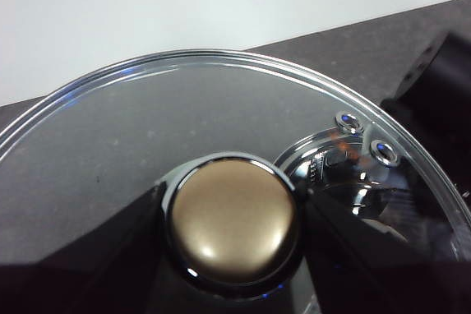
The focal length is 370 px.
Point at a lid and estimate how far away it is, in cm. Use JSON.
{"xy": [210, 165], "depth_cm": 11.5}
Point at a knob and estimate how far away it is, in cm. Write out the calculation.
Pixel: (231, 223)
Edge pixels: (232, 152), (232, 297)
Size in pixels = 297 − 152 = 145 px
Actual size ≈ 4.2 cm
Depth = focal length × actual size ÷ size in pixels = 370 × 4.2 ÷ 145 = 10.7 cm
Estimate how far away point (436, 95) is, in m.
0.27
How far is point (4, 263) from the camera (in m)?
0.16
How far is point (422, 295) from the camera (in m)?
0.06
